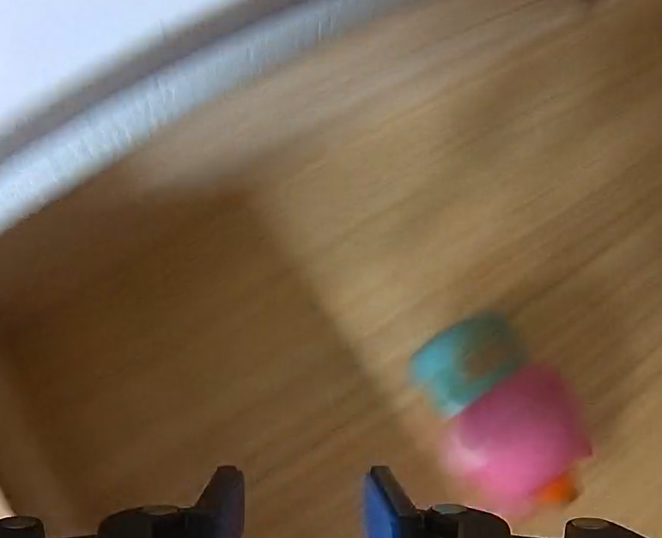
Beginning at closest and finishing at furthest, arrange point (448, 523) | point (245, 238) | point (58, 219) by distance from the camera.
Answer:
point (448, 523) → point (58, 219) → point (245, 238)

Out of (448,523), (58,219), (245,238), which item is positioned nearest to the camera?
(448,523)

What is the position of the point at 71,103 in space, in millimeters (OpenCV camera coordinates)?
(-31, -21, 73)

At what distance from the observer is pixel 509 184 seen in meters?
0.252

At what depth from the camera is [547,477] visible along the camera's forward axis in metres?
0.203

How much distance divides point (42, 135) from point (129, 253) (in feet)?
0.531

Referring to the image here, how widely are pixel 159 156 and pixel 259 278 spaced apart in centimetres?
6.0

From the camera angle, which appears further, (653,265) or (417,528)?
(653,265)

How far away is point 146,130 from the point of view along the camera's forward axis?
87 mm

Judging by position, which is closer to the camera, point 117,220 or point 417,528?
point 417,528

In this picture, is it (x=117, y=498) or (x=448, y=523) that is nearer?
(x=448, y=523)

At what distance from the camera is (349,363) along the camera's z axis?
22.6 cm

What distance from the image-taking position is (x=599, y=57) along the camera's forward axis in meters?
0.276

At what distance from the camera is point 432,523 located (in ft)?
0.329

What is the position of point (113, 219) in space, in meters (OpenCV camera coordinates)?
(-0.074, -0.018, 0.212)

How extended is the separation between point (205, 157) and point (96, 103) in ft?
0.466

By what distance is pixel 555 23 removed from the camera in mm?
276

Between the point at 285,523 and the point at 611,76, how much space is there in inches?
9.43

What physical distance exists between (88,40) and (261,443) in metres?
0.169

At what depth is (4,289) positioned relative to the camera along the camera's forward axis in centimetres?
20.2

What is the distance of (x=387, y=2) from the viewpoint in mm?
95

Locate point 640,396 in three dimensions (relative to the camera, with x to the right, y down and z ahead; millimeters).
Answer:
(120, 47, 225)

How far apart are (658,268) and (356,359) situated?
132 mm
